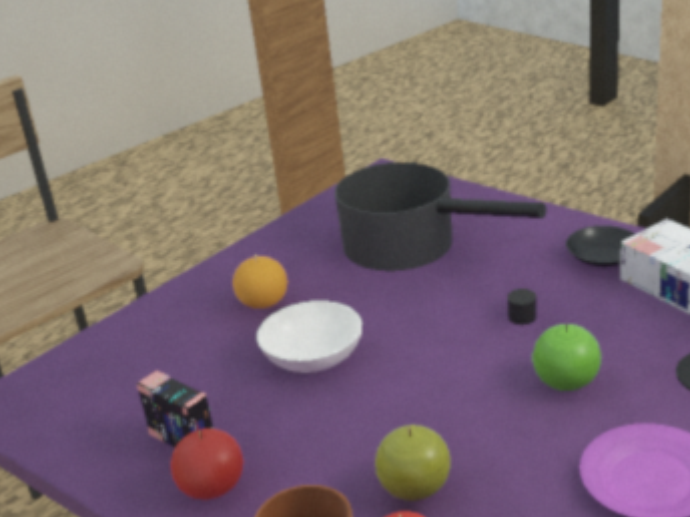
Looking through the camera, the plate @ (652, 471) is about 107.8 cm away.
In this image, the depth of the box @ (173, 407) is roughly 117.5 cm.
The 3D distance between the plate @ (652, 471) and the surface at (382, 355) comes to 38.6 cm.
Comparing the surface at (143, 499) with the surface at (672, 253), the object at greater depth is the surface at (672, 253).
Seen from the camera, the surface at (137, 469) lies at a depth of 119.2 cm.
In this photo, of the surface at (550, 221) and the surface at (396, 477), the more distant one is the surface at (550, 221).
